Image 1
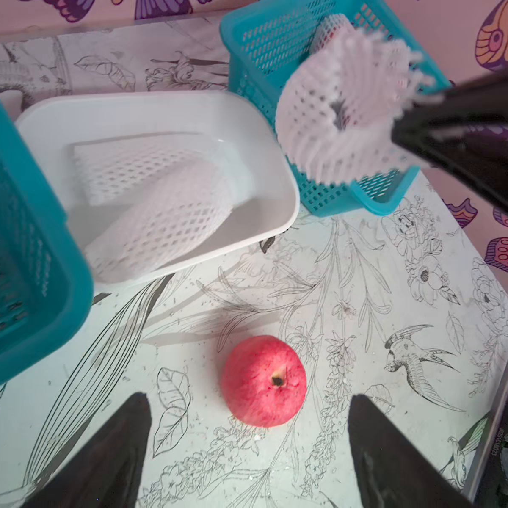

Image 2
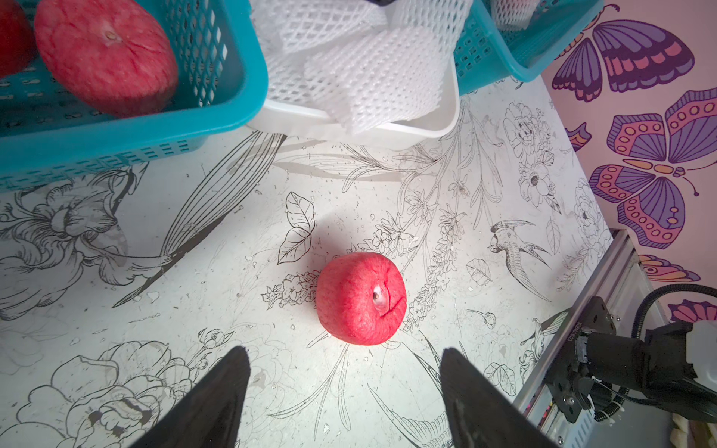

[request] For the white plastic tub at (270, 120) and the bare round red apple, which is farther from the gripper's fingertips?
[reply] white plastic tub
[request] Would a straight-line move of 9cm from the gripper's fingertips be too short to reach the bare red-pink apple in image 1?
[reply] Yes
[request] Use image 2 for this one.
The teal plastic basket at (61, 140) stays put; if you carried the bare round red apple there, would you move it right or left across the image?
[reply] left
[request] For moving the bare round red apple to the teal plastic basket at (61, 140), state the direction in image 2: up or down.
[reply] up
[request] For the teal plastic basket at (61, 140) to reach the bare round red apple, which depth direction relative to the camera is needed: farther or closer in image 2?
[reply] farther
